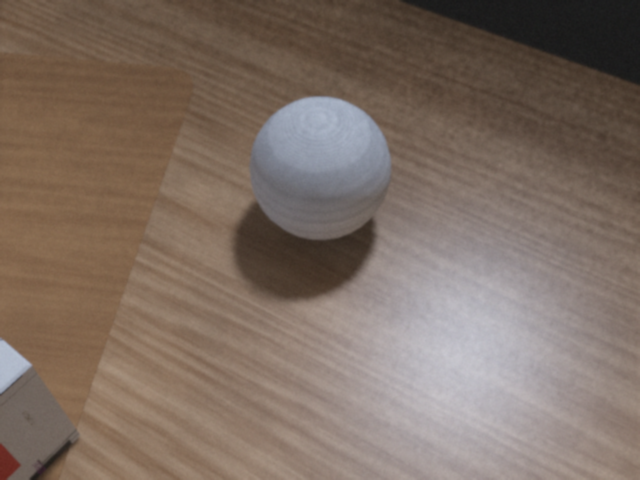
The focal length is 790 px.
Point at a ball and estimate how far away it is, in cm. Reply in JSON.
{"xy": [320, 168], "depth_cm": 29.0}
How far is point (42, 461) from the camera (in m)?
0.27
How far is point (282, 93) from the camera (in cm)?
38.4
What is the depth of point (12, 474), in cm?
26.1
